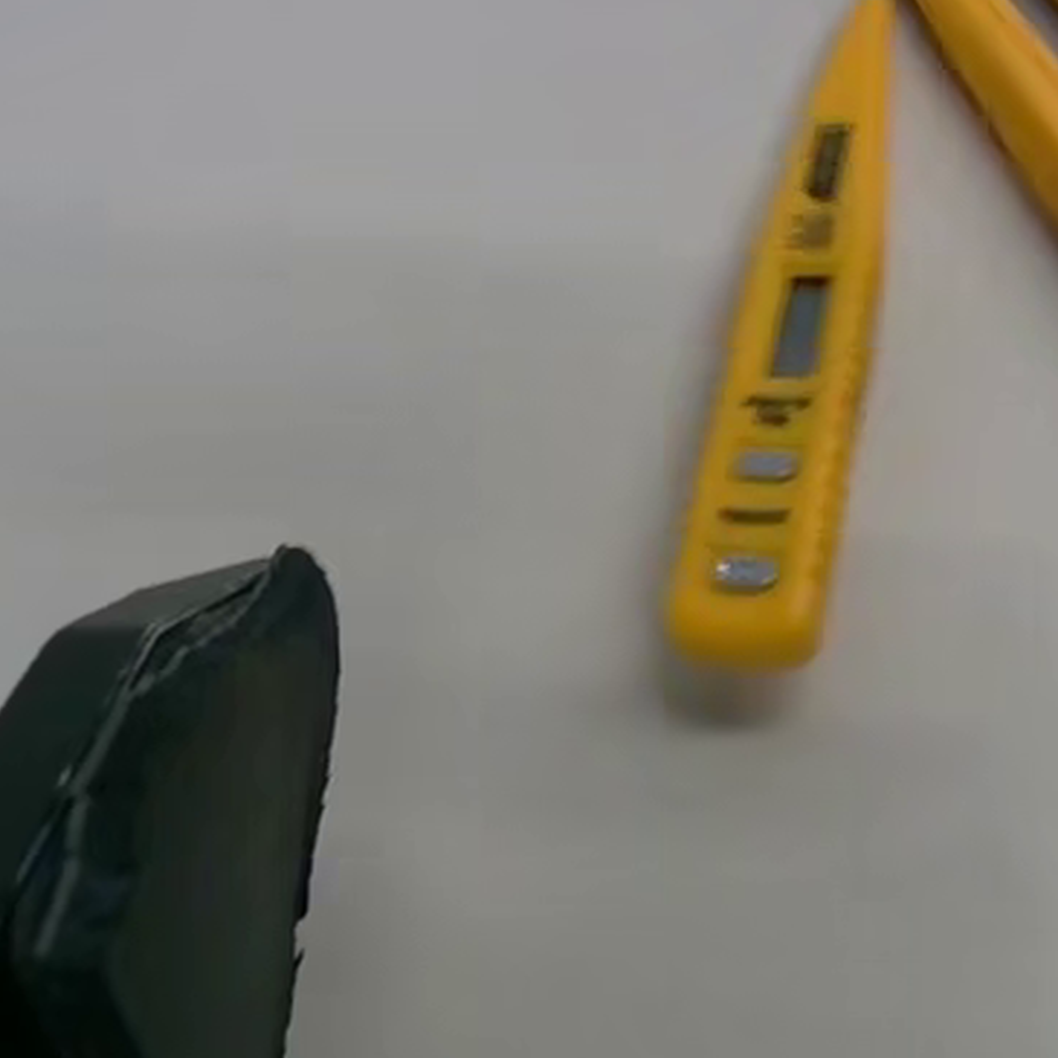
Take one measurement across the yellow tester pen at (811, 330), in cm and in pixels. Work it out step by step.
Real size: about 1.9 cm
Edge pixels: (738, 317), (869, 341)
Size in pixels = sqrt((869 - 738)^2 + (341 - 317)^2) = 133 px
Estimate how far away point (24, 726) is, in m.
0.06
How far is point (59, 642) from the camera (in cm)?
6.9
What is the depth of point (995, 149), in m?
0.18
